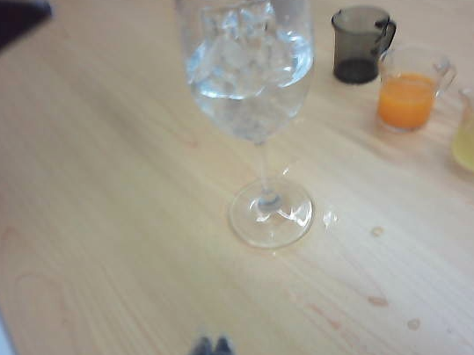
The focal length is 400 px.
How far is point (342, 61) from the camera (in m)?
0.436
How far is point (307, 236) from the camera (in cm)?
32.6
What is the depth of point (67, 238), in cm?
35.7
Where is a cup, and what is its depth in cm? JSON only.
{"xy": [365, 28], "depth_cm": 43.7}
